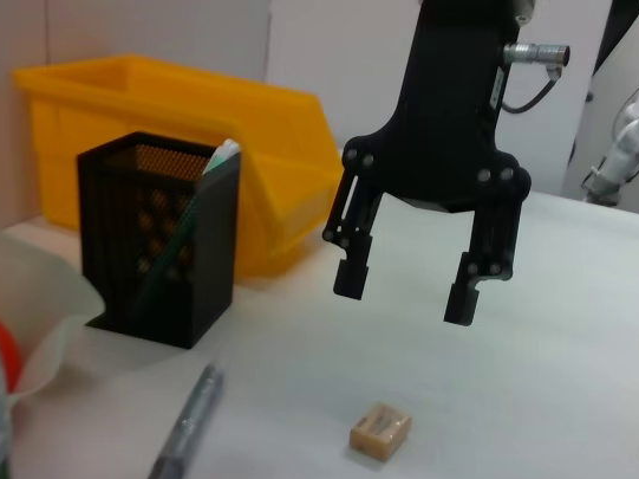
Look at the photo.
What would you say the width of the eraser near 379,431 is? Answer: 0.025 metres
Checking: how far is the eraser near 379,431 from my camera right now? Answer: 0.374 metres
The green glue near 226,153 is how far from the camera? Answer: 0.442 metres
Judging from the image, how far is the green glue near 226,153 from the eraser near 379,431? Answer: 0.194 metres
